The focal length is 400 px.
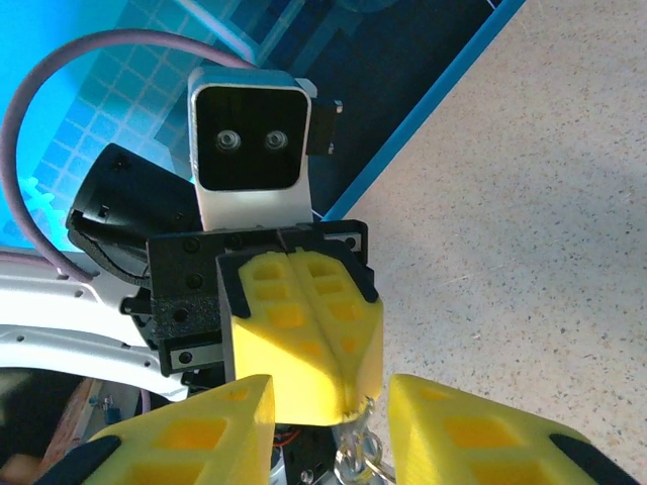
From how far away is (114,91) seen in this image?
1.832 ft

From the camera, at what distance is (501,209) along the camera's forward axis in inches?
15.38

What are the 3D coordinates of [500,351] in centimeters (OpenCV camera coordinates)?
(14.2, 8.5, 31.9)

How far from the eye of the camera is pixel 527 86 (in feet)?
1.48

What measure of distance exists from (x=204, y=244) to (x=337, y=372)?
0.272 ft

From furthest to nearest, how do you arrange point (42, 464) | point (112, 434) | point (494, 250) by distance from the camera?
point (42, 464) > point (494, 250) > point (112, 434)

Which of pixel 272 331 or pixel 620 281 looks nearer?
pixel 272 331

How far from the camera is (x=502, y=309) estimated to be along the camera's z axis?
0.34 m

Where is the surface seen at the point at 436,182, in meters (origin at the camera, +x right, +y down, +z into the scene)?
(0.139, -0.081, 0.496)

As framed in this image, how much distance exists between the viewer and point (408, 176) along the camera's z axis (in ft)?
1.80

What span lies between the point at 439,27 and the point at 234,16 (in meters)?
0.31

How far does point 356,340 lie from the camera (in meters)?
0.12

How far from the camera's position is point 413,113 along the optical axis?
2.065ft

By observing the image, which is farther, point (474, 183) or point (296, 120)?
point (474, 183)

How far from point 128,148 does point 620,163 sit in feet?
2.01

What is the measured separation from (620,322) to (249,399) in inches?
11.16

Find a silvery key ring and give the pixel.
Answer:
(359,457)

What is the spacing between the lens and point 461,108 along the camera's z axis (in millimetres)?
532
